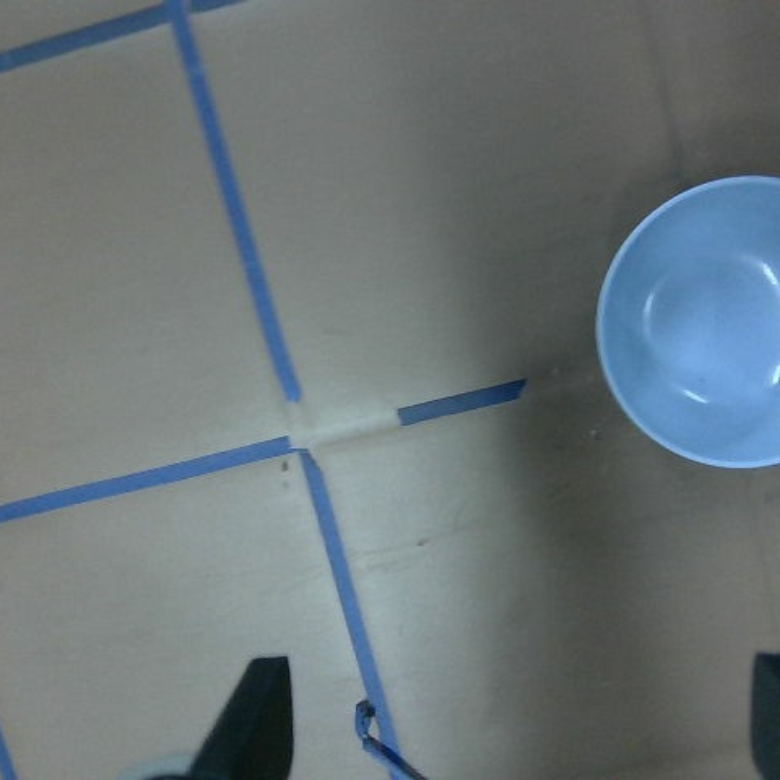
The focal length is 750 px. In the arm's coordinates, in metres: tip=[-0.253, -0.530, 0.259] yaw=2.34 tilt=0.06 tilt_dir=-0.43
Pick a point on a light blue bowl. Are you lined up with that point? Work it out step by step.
Light blue bowl: at (746, 307)
Going straight down, the gripper lands at: (515, 436)
Gap right in the image ≈ 0.123 m
Gap up in the image ≈ 0.071 m
Image right, in the arm's axes = (cos(yaw), sin(yaw)) = (cos(2.34), sin(2.34)) = (-0.696, 0.718)
Image up, in the arm's axes = (-sin(yaw), cos(yaw)) = (-0.718, -0.696)
Move = gap right · image right + gap up · image up = 0.123 · (-0.696, 0.718) + 0.071 · (-0.718, -0.696) = (-0.137, 0.039) m
Target = tip + move = (-0.253, -0.530) + (-0.137, 0.039) = (-0.390, -0.491) m
Distance to move = √((-0.137)² + 0.039²) = 0.142 m
Lined up (within 0.02 m)? 0.142 ≥ 0.02, so no
